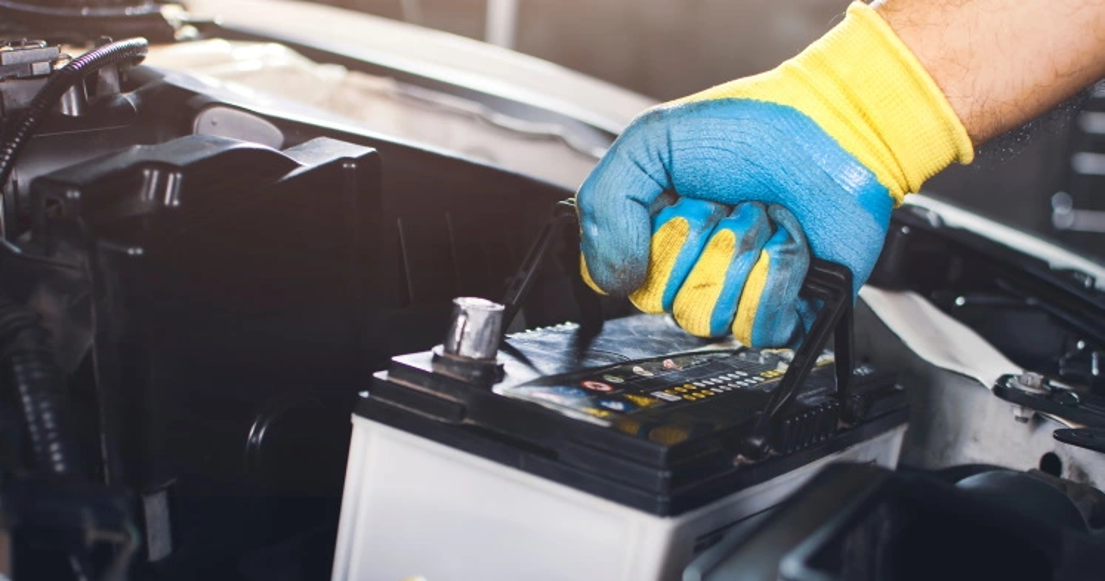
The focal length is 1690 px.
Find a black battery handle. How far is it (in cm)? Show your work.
Position in the image: (802, 362)
Edge pixels: (524, 265), (852, 359)
Size in pixels = √((852 − 524)² + (359 − 265)²) = 341 px
Actual size ≈ 13.9 cm
Depth = focal length × actual size ÷ size in pixels = 1690 × 13.9 ÷ 341 = 68.9 cm
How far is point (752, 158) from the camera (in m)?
0.716
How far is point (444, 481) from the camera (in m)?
0.655
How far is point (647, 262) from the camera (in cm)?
72.2
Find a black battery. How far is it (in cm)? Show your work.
Position in the image: (636, 408)
Edge pixels: (361, 399), (903, 417)
Size in pixels = √((903 − 361)² + (417 − 399)²) = 542 px
Actual size ≈ 21.2 cm
Depth = focal length × actual size ÷ size in pixels = 1690 × 21.2 ÷ 542 = 66.1 cm
